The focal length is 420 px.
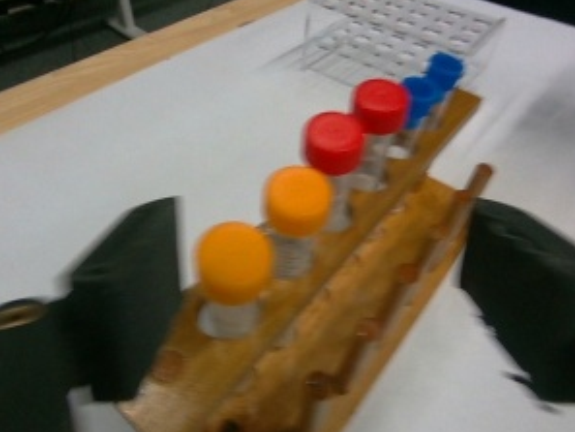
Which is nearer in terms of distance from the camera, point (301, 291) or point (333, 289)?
point (301, 291)

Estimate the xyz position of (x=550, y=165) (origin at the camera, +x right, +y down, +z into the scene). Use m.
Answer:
(0.213, -0.041, 0.340)

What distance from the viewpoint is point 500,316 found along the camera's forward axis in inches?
3.20

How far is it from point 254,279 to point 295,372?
104 millimetres

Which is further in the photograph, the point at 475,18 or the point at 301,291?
the point at 475,18

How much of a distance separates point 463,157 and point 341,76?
0.144 metres

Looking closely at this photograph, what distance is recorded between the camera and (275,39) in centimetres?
46.9

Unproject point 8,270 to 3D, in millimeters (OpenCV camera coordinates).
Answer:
(-168, 33, 250)

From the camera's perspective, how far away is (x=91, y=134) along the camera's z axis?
1.116ft

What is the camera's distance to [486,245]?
0.084 metres

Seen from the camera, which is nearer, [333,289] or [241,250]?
[241,250]

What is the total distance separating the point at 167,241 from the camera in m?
0.085

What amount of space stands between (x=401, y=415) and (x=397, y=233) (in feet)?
0.345

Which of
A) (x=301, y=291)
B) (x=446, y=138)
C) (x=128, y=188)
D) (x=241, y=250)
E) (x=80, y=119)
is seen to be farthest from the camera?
(x=80, y=119)

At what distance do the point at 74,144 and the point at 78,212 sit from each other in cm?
7.8

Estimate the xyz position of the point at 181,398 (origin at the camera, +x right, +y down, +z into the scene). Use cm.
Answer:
(-3.1, 5.4, 12.4)

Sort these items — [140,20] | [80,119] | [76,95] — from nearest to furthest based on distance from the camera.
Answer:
1. [80,119]
2. [76,95]
3. [140,20]

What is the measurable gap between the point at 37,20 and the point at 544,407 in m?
2.298

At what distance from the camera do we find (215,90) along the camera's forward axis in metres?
0.393

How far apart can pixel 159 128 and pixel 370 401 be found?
0.861 feet

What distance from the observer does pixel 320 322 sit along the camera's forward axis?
220 mm

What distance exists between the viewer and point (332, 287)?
0.235m

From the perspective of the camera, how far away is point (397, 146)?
0.195 metres
